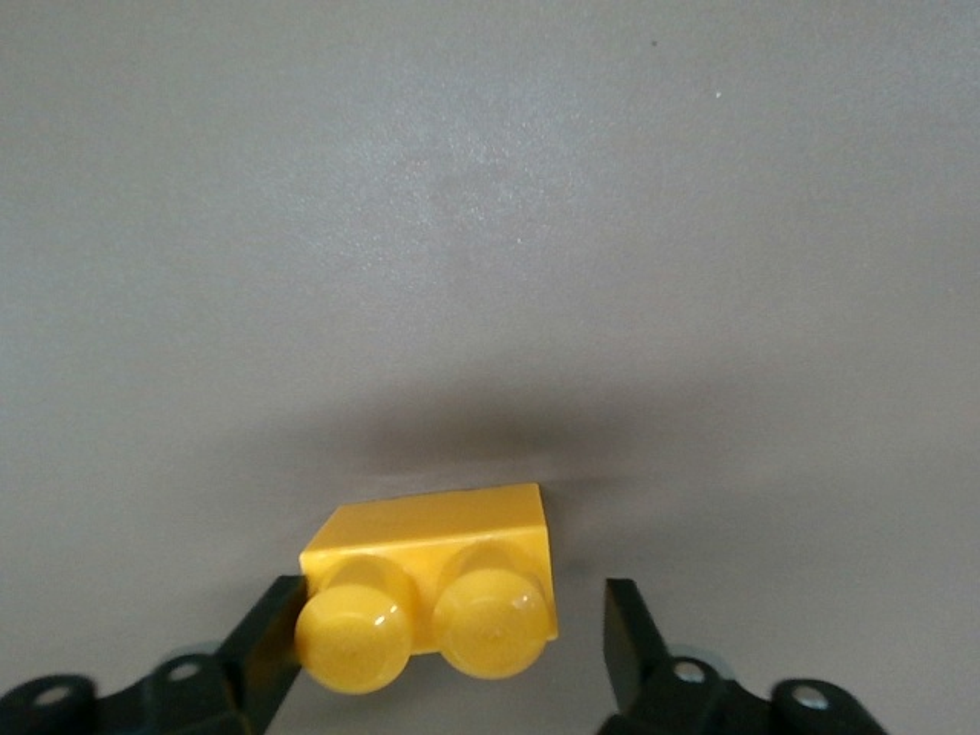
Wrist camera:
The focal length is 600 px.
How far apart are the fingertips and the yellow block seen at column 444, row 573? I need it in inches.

1.0 inches

